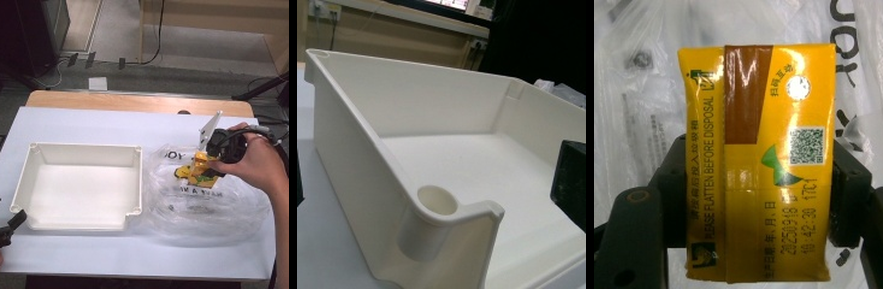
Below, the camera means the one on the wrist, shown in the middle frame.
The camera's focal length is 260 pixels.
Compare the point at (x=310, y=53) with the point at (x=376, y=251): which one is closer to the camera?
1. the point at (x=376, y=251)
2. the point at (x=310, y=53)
1
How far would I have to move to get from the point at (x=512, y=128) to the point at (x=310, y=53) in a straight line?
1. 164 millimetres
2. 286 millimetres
2
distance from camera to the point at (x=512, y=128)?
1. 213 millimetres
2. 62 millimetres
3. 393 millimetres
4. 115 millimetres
3
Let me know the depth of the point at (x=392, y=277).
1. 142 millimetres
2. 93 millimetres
1
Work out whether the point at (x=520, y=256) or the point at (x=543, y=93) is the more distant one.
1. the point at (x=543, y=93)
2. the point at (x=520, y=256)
1
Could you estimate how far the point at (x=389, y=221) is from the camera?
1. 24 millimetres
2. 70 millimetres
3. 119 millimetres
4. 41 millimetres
3
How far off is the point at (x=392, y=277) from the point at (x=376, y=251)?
18 millimetres.
